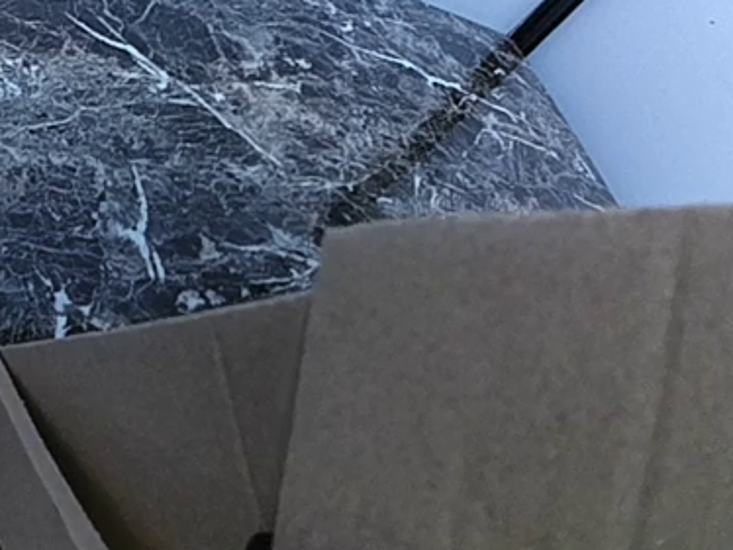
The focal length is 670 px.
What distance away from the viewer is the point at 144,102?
37.4 cm

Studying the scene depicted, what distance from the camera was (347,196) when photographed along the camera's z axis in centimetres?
44.9

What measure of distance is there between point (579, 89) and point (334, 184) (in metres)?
0.586

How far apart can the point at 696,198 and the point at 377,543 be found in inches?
32.53

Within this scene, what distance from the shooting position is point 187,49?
42.5 centimetres

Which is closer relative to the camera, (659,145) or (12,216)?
(12,216)

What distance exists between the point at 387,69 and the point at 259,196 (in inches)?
9.81

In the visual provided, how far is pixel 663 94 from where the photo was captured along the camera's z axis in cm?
80.4

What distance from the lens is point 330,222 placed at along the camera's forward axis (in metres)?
0.424

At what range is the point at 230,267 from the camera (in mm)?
352

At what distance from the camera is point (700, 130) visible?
2.529 ft

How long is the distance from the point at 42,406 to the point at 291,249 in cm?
23.3

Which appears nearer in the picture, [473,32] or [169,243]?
[169,243]

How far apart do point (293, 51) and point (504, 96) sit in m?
0.316

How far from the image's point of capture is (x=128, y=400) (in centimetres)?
17.1

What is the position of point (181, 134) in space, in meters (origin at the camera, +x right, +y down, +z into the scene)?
(-0.109, -0.083, 0.379)

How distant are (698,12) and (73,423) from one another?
0.868 m

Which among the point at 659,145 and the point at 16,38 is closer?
the point at 16,38

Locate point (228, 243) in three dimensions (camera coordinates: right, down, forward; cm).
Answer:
(-7.5, -1.7, 35.9)

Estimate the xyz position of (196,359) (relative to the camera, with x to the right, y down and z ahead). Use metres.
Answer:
(-0.046, 0.024, 0.180)

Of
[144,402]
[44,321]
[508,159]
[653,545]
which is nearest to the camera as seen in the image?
[653,545]

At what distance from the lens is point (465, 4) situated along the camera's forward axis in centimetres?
82.4

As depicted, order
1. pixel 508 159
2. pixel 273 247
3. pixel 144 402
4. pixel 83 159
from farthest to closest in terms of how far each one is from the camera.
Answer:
pixel 508 159
pixel 273 247
pixel 83 159
pixel 144 402
